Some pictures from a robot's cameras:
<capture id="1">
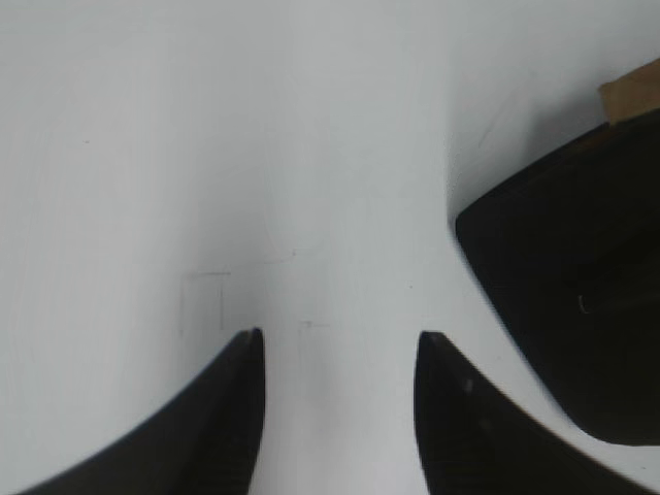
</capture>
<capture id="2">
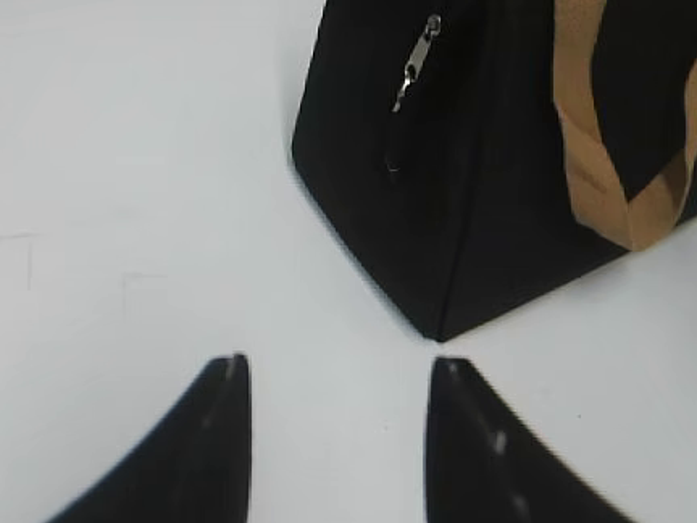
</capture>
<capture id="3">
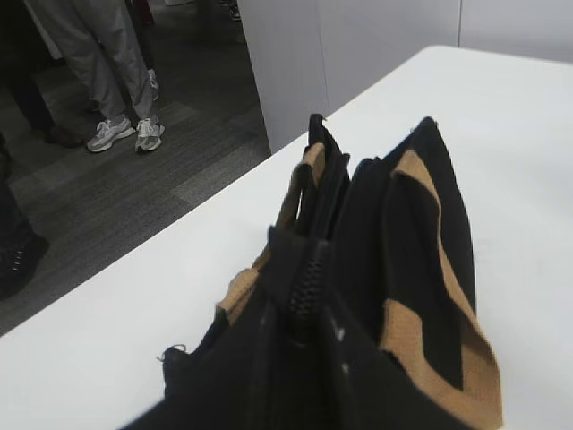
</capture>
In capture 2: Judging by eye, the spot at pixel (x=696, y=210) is 44.8 cm from the camera.
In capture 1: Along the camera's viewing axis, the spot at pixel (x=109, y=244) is 32.9 cm out.
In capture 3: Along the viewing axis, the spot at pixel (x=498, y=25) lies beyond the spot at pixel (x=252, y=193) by 15.9 cm.
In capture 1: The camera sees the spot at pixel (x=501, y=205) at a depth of 30.8 cm.
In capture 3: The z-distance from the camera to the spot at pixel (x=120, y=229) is 171.3 cm.
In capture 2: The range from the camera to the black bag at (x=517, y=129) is 31.8 cm.
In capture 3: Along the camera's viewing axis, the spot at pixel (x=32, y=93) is 227.0 cm out.
